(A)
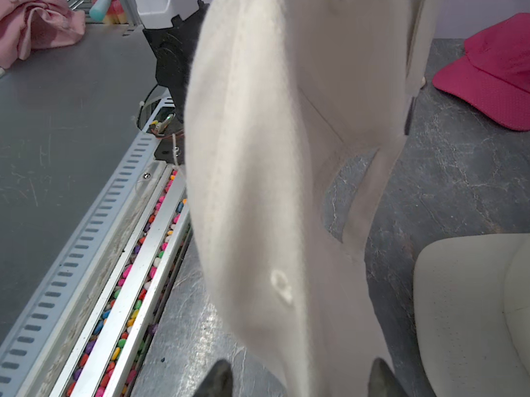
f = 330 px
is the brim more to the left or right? Right
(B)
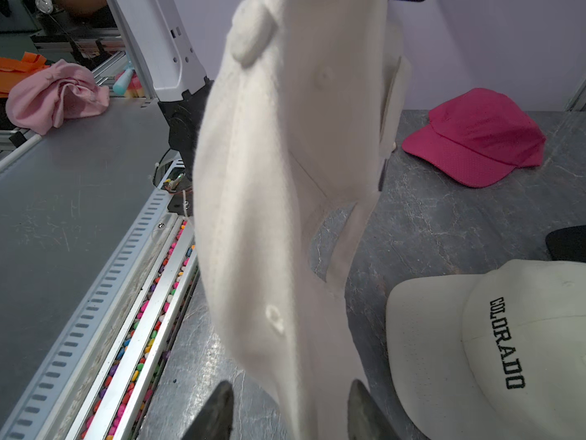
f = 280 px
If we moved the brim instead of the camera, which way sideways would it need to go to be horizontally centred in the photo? Left
